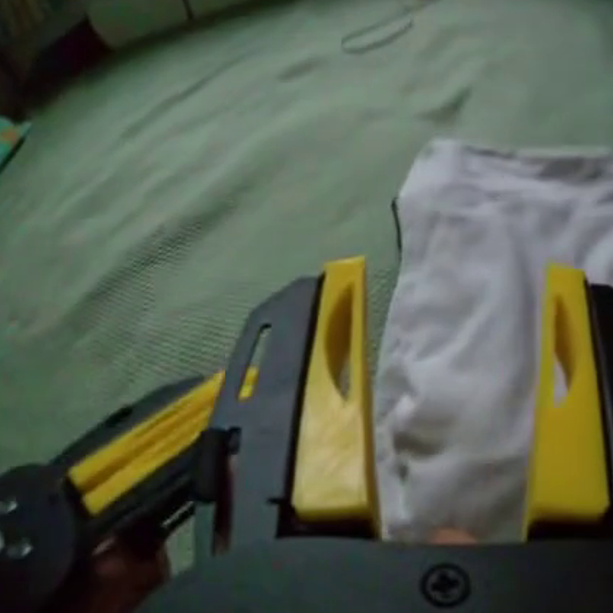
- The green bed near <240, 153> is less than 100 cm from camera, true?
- yep
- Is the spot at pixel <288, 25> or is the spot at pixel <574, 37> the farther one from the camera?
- the spot at pixel <288, 25>
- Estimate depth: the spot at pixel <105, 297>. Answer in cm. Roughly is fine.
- around 57 cm
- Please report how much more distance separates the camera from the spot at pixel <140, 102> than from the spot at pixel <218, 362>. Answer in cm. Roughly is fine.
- around 57 cm
